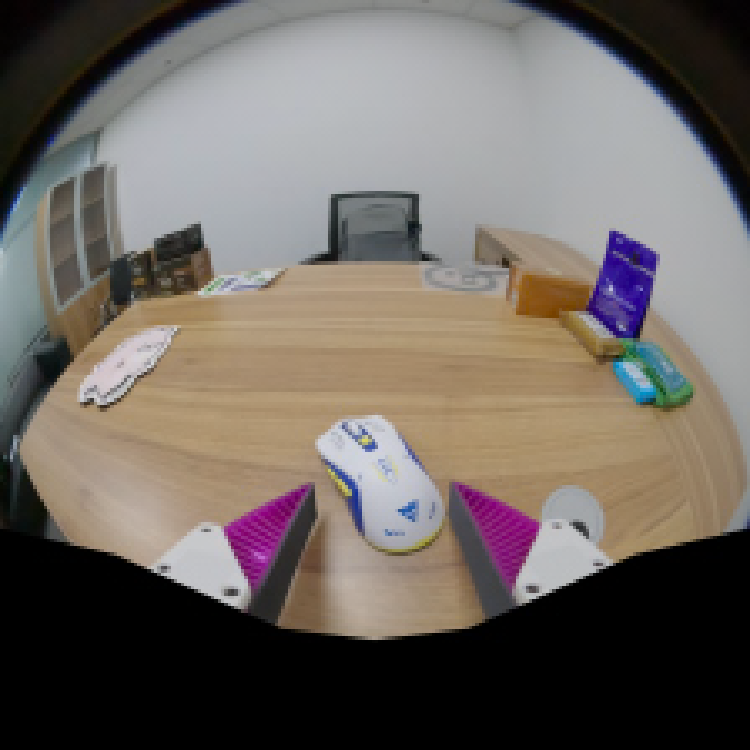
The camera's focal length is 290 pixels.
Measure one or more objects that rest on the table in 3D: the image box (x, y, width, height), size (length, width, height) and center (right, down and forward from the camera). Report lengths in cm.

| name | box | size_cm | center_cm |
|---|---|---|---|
| white computer mouse | [315, 415, 130, 137] | [11.0, 5.9, 3.6] | [0.3, 7.7, 20.1] |

